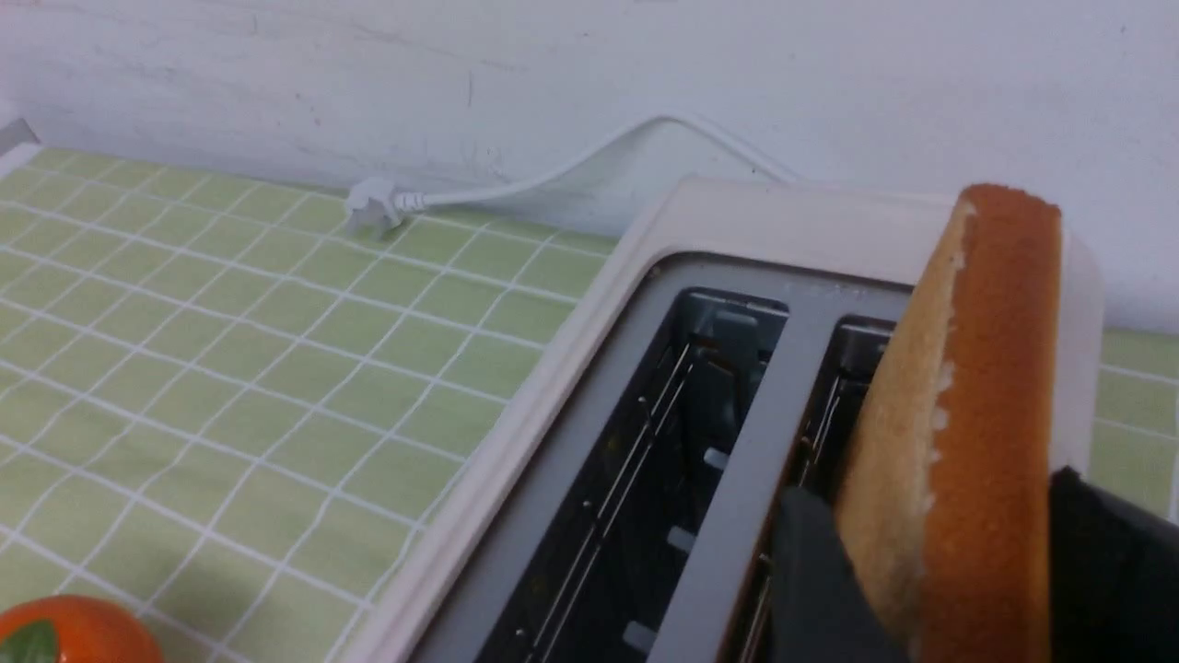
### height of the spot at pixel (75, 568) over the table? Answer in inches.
0.0 in

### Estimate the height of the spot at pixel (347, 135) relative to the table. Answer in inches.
1.6 in

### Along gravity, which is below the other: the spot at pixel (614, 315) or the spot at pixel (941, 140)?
the spot at pixel (941, 140)

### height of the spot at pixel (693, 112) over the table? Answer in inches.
3.2 in

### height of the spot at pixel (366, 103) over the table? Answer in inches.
2.7 in

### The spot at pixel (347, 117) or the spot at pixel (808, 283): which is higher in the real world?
the spot at pixel (808, 283)

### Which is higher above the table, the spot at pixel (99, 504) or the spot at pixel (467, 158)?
the spot at pixel (467, 158)

